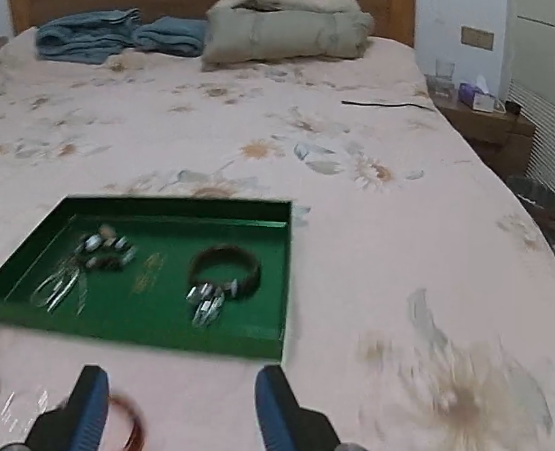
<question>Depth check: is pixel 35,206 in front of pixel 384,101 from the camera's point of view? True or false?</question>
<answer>true</answer>
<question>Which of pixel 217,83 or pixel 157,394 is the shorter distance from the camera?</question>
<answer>pixel 157,394</answer>
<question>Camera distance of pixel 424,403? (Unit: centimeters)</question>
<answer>29.7</answer>
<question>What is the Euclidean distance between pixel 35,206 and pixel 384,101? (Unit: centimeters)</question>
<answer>86.8</answer>
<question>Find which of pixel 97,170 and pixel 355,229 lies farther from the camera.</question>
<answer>pixel 97,170</answer>
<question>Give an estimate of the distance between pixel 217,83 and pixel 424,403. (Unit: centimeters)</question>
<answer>103.8</answer>
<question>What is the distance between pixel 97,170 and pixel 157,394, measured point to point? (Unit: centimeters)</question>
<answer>45.8</answer>
